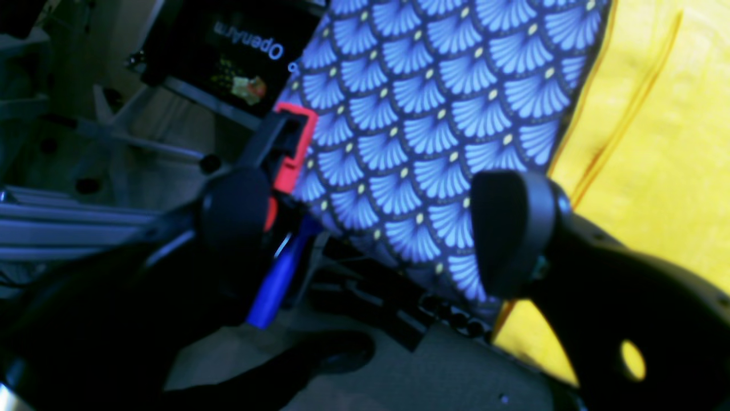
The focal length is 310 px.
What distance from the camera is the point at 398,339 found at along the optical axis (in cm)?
85.9

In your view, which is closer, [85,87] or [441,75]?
[441,75]

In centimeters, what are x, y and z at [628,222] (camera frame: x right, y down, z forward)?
(12.0, 0.7, 14.3)

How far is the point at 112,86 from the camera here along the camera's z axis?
142.8 cm

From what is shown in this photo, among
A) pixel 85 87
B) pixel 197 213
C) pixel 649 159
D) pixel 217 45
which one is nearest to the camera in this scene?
pixel 197 213

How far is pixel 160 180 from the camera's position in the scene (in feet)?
4.13

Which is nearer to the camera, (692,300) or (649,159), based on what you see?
(692,300)

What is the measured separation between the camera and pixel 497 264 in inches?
3.01

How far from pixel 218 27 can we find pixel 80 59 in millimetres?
1287

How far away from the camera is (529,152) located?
162 millimetres

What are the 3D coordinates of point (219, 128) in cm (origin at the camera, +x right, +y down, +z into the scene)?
(-59.8, -31.9, 122.2)

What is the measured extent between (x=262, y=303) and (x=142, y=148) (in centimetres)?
142.9

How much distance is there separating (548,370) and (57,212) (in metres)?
0.48

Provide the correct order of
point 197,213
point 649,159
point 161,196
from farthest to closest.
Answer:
1. point 161,196
2. point 649,159
3. point 197,213

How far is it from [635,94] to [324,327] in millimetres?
984

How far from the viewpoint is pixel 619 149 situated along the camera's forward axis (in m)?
0.15

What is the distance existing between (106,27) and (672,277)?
2.19 metres

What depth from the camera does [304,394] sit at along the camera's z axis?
941 millimetres

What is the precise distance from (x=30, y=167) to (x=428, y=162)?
7.092 feet

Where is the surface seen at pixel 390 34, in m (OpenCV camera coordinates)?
(0.013, -0.109, 0.194)

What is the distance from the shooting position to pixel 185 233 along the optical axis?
68 millimetres

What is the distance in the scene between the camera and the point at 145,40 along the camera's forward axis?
0.88 meters

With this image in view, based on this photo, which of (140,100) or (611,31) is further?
(140,100)
